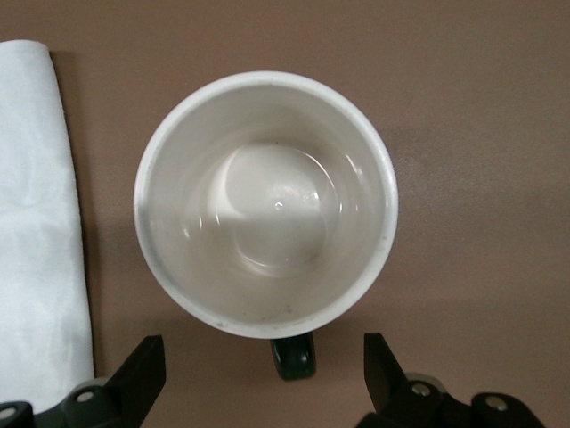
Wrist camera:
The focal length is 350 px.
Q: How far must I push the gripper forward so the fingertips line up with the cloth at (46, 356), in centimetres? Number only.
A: 4.2
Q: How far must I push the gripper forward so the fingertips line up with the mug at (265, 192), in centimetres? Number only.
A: 4.9
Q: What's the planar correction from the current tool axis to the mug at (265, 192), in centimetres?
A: left 0.1, up 6.8
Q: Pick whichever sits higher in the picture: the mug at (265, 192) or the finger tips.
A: the mug at (265, 192)
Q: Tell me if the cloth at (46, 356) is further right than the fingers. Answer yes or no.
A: no
